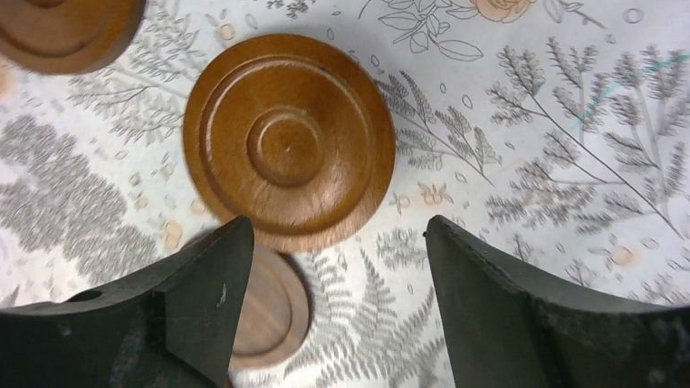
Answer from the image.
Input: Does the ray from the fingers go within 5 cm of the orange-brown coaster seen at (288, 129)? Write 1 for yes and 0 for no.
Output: 1
